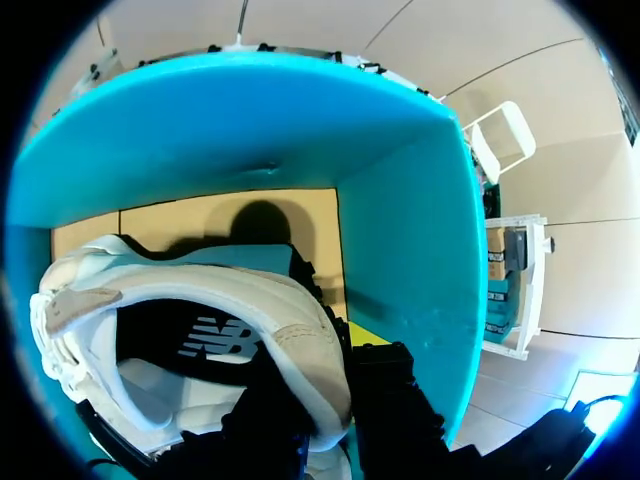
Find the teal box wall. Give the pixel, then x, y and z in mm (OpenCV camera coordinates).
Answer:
[400,250], at (40, 3, 124)

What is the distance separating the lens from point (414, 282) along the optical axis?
114 mm

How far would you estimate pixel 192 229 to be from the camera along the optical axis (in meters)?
0.144

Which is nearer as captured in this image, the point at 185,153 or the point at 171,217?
the point at 185,153

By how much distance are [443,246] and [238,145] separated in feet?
0.364

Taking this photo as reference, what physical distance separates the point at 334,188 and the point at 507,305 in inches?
52.24

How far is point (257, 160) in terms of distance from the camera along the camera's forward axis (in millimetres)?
108

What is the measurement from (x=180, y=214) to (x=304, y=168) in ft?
0.363

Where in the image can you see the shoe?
(200, 299)

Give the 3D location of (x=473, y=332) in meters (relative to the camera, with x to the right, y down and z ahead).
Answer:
(0.066, 0.041, 0.077)

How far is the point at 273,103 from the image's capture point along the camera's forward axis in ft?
0.199

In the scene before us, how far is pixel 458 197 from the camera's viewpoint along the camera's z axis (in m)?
0.081

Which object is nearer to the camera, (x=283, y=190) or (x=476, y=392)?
(x=283, y=190)

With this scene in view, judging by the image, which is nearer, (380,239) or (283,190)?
(380,239)

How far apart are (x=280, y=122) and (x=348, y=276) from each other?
14.3 centimetres

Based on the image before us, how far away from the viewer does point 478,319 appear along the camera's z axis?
0.076 m

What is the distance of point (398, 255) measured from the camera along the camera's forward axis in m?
0.125

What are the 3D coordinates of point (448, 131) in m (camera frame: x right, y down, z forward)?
(0.053, -0.053, 0.077)

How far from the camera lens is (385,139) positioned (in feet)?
0.325
